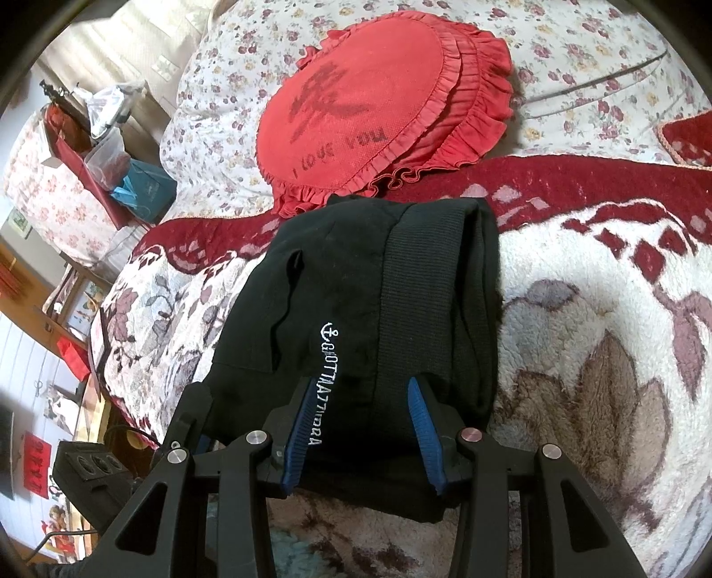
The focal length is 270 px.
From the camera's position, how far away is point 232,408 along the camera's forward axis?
0.160 meters

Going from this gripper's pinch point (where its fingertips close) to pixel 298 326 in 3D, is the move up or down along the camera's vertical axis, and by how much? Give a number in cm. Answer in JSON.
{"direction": "up", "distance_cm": 3.0}

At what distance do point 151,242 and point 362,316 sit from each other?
0.673m

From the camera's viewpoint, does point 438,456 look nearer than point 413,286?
Yes

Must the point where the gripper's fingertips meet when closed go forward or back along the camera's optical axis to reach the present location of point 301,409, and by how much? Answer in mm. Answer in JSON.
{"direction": "back", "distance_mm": 32}

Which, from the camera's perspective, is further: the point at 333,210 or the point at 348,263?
the point at 333,210

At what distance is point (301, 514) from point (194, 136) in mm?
876

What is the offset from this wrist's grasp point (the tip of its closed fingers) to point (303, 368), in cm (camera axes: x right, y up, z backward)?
(-3.1, 0.7, -1.7)

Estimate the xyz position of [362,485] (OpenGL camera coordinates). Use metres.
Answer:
(0.002, -0.088, -0.123)

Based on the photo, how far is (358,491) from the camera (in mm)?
121

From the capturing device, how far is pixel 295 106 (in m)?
0.296

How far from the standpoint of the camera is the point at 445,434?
7.9 cm

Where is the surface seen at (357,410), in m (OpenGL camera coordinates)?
(-0.001, -0.048, -0.132)

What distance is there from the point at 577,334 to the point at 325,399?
0.134m

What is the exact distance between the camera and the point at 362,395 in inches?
5.18

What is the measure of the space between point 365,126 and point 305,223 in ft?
0.541

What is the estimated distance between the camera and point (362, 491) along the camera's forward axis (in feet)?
0.393

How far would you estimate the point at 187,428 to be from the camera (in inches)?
4.49

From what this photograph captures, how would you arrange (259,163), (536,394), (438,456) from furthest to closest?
1. (259,163)
2. (536,394)
3. (438,456)

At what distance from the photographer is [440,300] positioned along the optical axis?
122 millimetres

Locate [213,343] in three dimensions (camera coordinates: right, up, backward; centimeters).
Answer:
(-15.8, -3.0, -27.1)

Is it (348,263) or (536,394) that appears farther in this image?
(348,263)

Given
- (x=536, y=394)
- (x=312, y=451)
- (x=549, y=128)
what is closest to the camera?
(x=536, y=394)

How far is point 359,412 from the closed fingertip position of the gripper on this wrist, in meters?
0.013

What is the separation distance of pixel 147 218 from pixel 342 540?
49.74 inches

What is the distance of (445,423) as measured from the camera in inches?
3.33

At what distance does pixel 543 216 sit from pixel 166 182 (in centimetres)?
122.0
